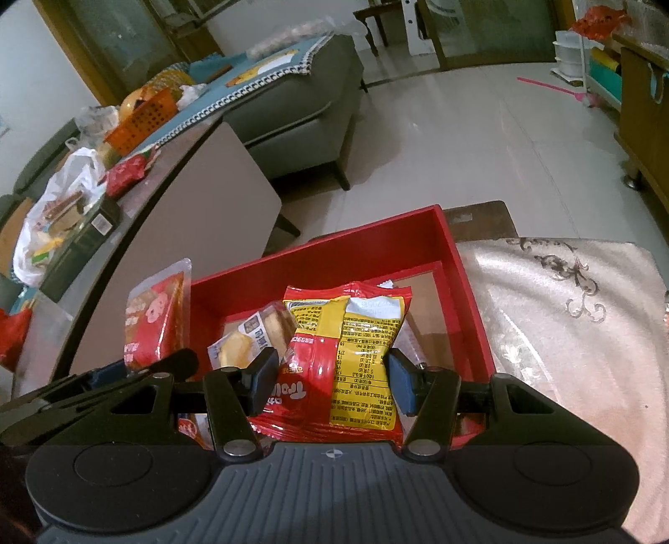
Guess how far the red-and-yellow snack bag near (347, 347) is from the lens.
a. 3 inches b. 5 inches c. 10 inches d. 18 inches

b

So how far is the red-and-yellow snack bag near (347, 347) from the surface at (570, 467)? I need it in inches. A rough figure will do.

4 inches

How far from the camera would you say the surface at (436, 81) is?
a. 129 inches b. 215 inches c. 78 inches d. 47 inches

d

